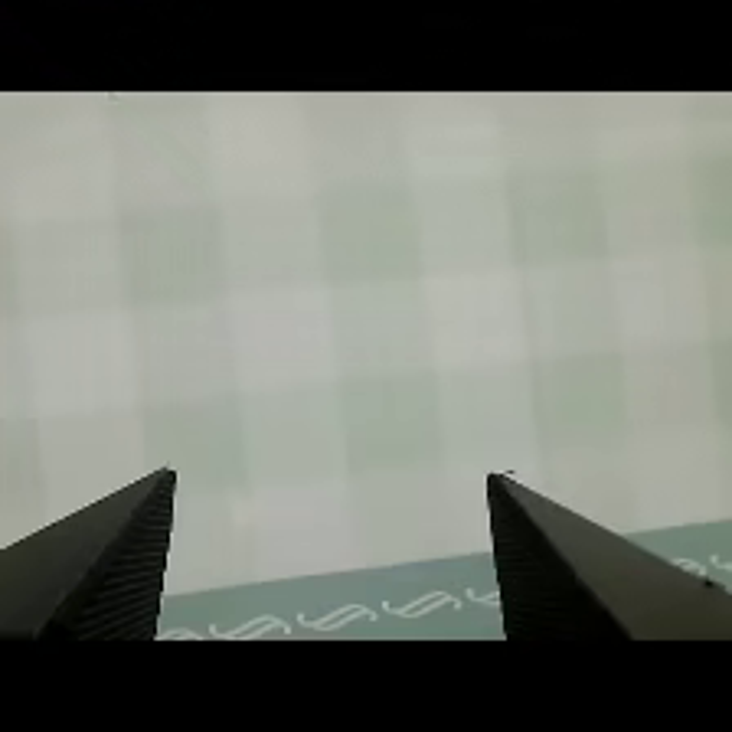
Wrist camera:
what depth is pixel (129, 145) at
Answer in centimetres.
31.1
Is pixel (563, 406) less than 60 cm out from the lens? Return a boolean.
True
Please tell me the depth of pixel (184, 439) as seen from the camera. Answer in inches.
12.3
